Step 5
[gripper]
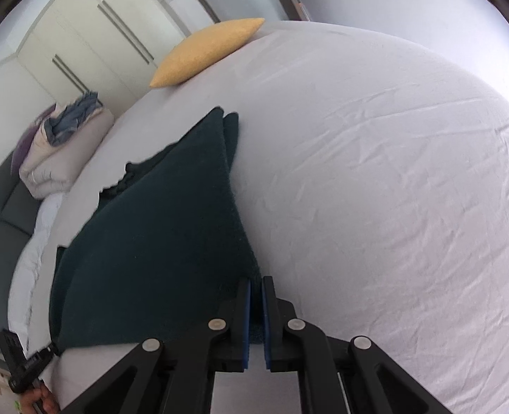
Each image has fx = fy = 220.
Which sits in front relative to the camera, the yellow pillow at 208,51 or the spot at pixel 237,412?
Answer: the spot at pixel 237,412
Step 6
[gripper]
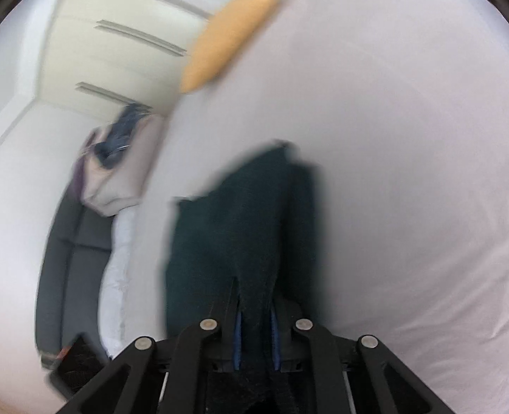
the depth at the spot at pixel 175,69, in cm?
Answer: ~188.4 centimetres
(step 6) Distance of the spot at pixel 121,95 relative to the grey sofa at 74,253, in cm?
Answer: ~183.0 centimetres
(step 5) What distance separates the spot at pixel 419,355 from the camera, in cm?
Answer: ~6.3 centimetres
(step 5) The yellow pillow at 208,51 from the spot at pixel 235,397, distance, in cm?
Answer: ~78.6 centimetres
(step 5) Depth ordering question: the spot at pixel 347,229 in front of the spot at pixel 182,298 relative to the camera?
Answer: yep
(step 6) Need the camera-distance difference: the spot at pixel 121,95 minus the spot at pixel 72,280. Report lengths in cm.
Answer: ~83.9 centimetres
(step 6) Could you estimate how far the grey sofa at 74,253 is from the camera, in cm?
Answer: ~122.7 centimetres
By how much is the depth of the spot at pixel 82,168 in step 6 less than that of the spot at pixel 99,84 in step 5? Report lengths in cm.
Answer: 62.0 centimetres
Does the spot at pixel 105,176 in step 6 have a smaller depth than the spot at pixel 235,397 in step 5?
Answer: nope
